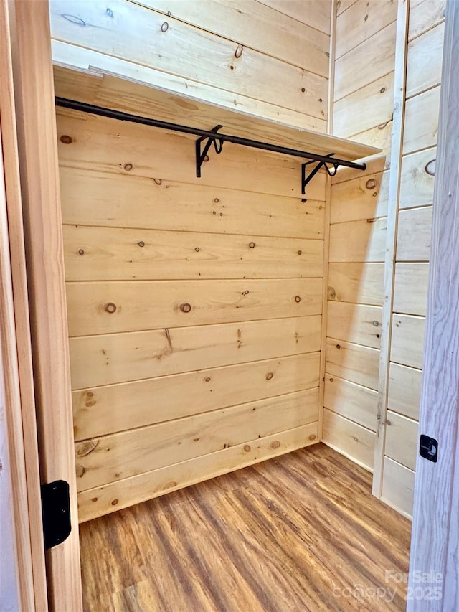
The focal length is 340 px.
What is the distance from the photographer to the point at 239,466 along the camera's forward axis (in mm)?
1906

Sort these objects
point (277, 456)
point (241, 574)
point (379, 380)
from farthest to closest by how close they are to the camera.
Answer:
point (277, 456)
point (379, 380)
point (241, 574)

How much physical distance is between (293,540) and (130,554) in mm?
671

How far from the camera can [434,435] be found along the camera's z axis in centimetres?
63

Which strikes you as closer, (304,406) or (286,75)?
(286,75)

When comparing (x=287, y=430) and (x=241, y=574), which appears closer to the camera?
(x=241, y=574)

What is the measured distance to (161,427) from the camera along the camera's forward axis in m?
1.65

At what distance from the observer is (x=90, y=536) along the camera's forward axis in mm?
1434

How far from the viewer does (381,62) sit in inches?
66.6

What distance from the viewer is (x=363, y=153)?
1.71m

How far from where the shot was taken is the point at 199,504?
5.33 feet

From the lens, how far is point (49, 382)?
42cm

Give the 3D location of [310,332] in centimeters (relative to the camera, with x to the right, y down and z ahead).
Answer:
(49, 16, 206)

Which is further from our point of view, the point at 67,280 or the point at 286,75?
the point at 286,75

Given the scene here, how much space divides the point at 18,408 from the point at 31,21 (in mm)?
430

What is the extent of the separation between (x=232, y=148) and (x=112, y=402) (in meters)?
1.33

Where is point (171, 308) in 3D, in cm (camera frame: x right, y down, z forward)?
(-28, 1, 160)

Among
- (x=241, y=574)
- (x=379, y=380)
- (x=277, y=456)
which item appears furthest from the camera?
(x=277, y=456)

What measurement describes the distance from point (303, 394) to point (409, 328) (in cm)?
79

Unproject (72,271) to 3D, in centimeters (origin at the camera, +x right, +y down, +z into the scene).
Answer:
(-64, -14, 138)

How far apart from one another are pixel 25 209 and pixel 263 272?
4.97 ft

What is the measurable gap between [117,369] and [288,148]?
1340 mm

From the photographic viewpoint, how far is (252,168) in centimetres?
175
